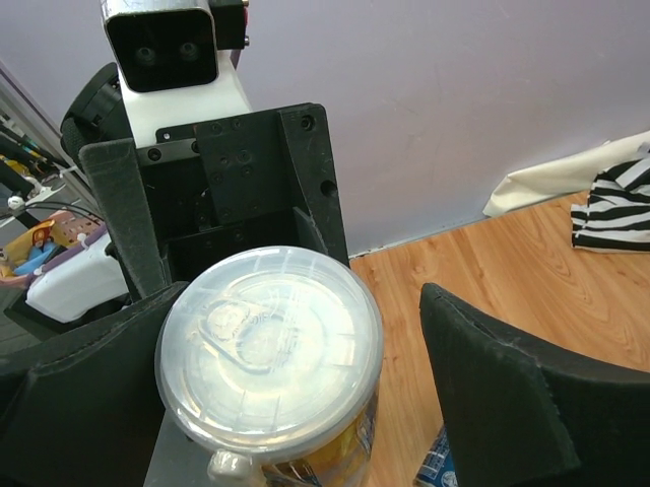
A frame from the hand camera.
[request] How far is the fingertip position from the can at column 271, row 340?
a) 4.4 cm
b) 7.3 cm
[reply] a
